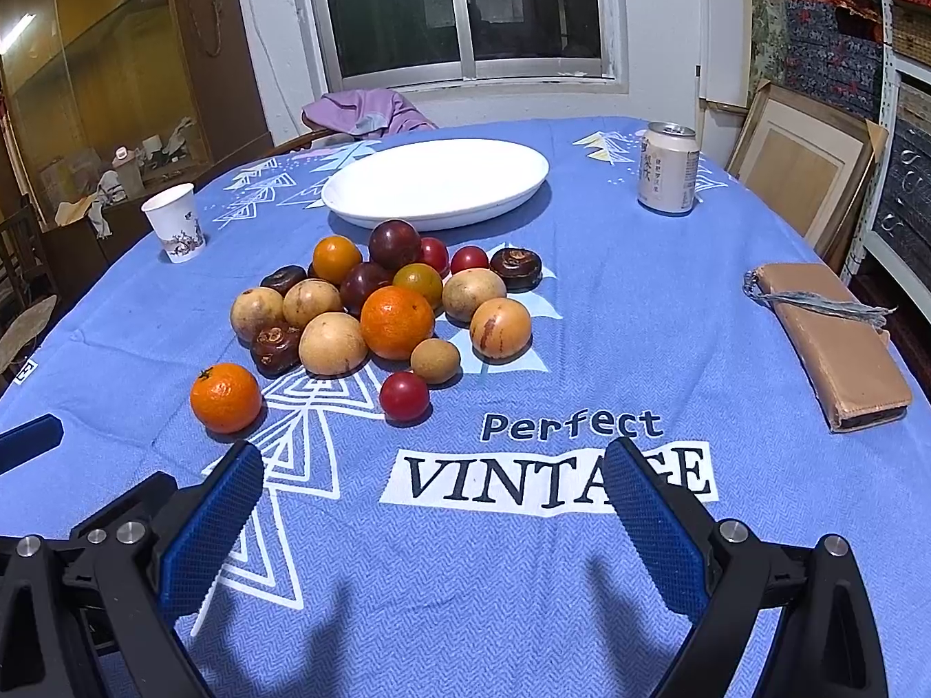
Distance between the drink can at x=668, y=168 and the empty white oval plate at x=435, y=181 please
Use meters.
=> 0.278
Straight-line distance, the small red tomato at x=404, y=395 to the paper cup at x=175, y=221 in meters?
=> 0.395
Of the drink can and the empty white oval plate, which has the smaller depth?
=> drink can
